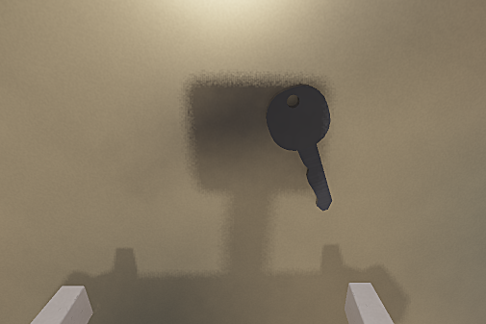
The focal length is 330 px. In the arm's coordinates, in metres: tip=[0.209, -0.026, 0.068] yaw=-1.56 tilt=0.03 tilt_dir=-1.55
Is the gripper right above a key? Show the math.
Key: pixel (302, 132)
Spot straight below the gripper: (224, 223)
Error right in the picture ≈ 0.026 m
Error up in the picture ≈ 0.037 m
Picture right, in the arm's axes = (cos(yaw), sin(yaw)) = (cos(-1.56), sin(-1.56)) = (0.011, -1.000)
Picture up, in the arm's axes = (-sin(yaw), cos(yaw)) = (1.000, 0.011)
Move = error right · picture right + error up · picture up = 0.026 · (0.011, -1.000) + 0.037 · (1.000, 0.011) = (0.037, -0.026) m
Goal = tip + move = (0.209, -0.026) + (0.037, -0.026) = (0.246, -0.052) m
Distance to move = √(0.037² + (-0.026)²) = 0.045 m
Lined up (within 0.02 m)? 0.045 ≥ 0.02, so no
